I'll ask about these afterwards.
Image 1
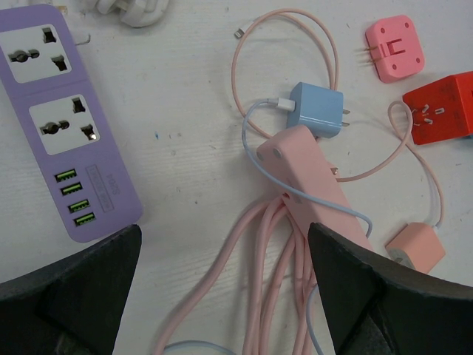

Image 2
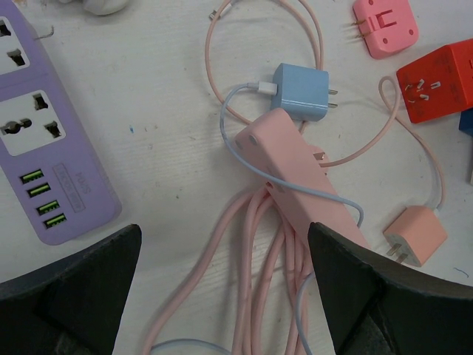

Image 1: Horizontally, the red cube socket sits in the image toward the right.
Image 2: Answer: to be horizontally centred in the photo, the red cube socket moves left.
